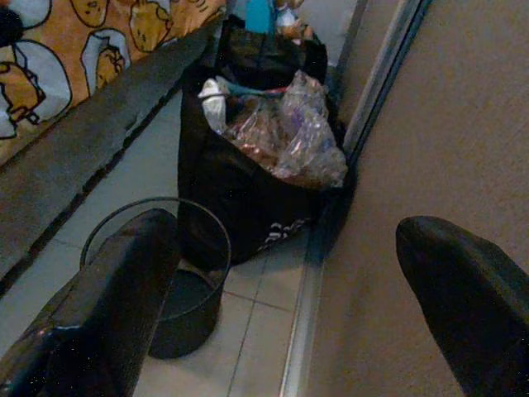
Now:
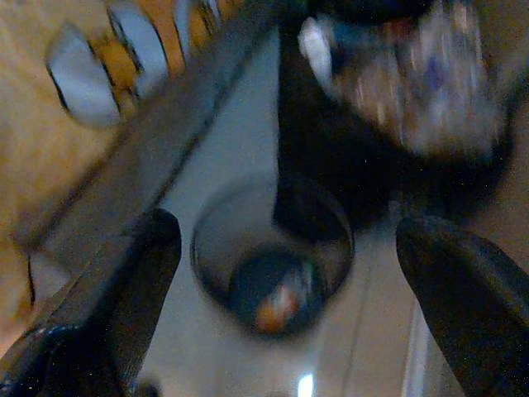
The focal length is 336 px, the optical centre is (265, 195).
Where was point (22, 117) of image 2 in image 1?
out of view
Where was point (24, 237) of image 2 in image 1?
out of view
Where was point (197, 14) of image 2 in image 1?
[106, 56]
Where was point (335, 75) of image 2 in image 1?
[227, 118]
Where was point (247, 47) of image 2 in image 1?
[161, 91]
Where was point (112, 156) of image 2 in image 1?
[3, 171]
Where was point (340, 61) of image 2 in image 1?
[232, 107]
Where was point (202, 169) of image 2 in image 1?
[106, 197]
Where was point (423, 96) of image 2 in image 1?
[286, 135]
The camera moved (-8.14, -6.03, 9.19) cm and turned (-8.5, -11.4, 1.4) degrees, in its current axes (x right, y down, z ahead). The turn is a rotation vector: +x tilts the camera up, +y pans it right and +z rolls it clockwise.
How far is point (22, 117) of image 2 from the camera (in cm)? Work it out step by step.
In image 1: out of view, so can't triangulate
Depth ≈ 38.4 cm
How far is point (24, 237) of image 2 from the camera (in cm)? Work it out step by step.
In image 1: out of view, so can't triangulate
Depth ≈ 44.5 cm
